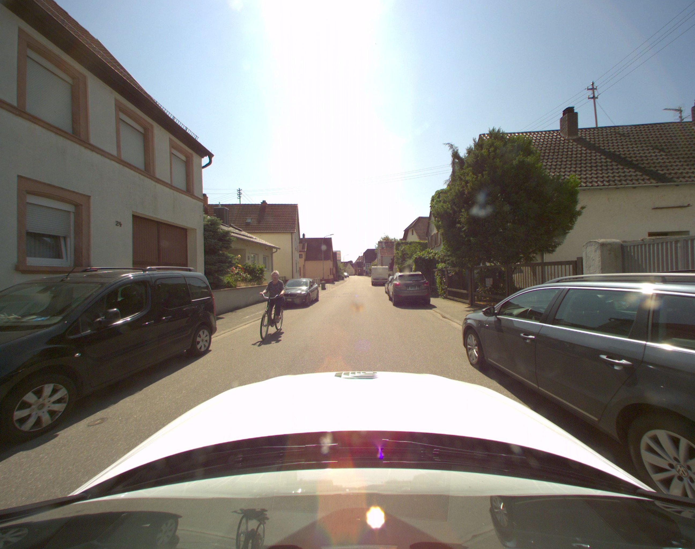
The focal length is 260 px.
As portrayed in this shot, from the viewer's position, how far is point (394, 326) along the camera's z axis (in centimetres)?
773

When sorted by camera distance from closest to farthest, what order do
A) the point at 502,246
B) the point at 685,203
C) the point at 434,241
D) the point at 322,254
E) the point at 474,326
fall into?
the point at 474,326, the point at 502,246, the point at 685,203, the point at 434,241, the point at 322,254

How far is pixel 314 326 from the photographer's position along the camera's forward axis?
8.05m

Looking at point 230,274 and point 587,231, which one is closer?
point 587,231

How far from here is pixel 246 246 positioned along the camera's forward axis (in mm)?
19382

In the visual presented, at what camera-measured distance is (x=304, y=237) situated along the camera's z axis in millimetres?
51961

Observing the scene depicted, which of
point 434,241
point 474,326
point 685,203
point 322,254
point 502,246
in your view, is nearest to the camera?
point 474,326

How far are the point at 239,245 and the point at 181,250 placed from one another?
911 centimetres

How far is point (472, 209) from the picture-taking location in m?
9.61

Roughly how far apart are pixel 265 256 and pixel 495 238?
19209 mm

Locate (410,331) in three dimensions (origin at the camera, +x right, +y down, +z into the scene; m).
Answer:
(1.60, 1.57, 7.09)

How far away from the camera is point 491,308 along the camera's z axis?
12.2 feet

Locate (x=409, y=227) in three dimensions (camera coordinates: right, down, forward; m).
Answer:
(8.68, -6.88, 39.70)

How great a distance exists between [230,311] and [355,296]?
890 cm

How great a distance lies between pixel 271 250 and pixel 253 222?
8.43m

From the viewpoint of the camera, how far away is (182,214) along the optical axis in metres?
9.06

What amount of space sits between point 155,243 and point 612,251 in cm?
1197

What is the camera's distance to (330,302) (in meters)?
15.7

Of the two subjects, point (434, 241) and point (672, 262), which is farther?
point (434, 241)

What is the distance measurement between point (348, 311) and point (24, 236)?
8.83m

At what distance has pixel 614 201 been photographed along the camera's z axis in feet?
33.6

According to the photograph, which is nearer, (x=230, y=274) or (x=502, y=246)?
(x=502, y=246)

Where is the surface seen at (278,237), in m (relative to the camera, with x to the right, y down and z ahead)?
(-8.50, -3.97, 29.81)
